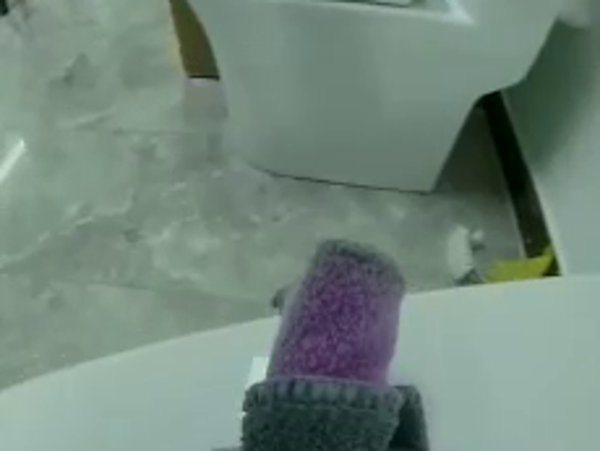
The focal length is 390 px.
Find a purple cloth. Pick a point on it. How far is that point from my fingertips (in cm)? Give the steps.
Where the fingertips would meet: at (286, 442), depth ≈ 10.7 cm
Purple cloth: at (343, 314), depth ≈ 9.5 cm
Ahead = object depth − fingertip depth = 9.5 − 10.7 = -1.2 cm
Right of the fingertips ≈ 1.5 cm
Down from the fingertips ≈ -3.9 cm
Straight-line distance = √(ahead² + right² + down²) = √((-1.2)² + 1.5² + (-3.9)²) = 4.3 cm
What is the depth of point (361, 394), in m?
0.08
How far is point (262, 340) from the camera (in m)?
0.14
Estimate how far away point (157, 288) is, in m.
0.68
